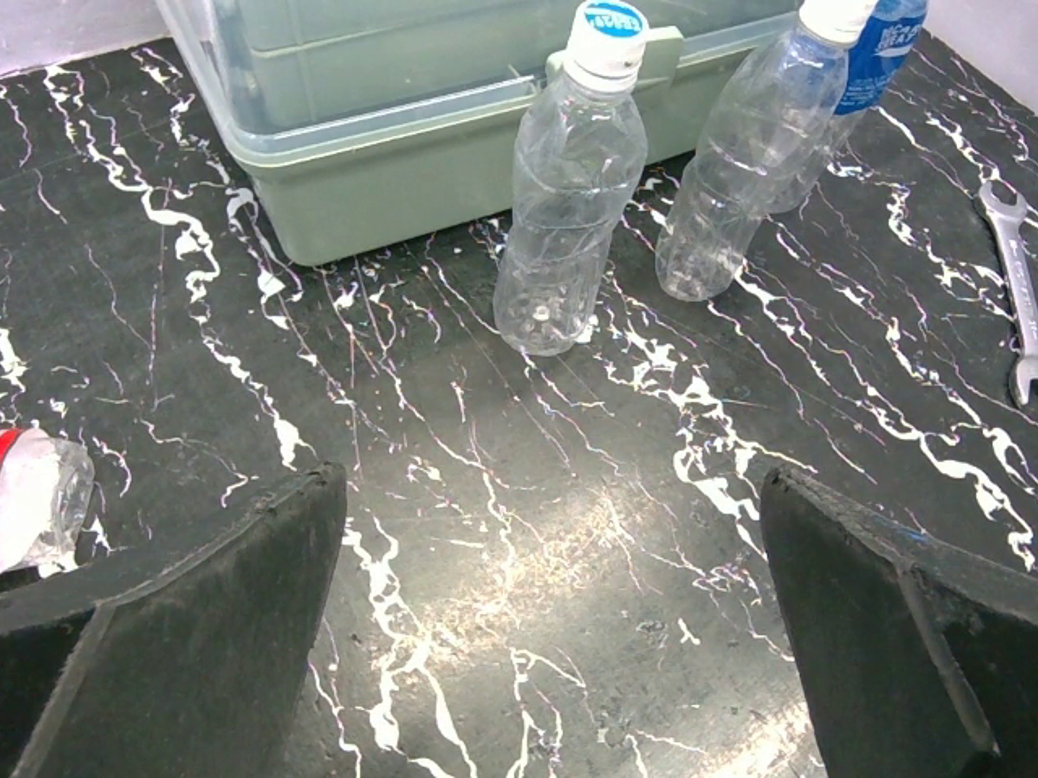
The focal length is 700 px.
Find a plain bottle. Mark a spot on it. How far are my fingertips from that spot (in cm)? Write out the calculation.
Where the fingertips would meet: pixel (550, 479), depth: about 14.9 cm
Plain bottle: pixel (581, 138), depth: about 30.3 cm
Ahead = object depth - fingertip depth = 30.3 - 14.9 = 15.4 cm
Right of the fingertips: about 1.1 cm
Down from the fingertips: about -12.9 cm
Straight-line distance = sqrt(ahead^2 + right^2 + down^2) = sqrt(15.4^2 + 1.1^2 + (-12.9)^2) = 20.1 cm
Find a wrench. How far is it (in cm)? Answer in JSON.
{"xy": [1035, 368], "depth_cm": 49.3}
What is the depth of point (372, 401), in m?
0.413
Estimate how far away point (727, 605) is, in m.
0.386
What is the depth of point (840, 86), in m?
0.353
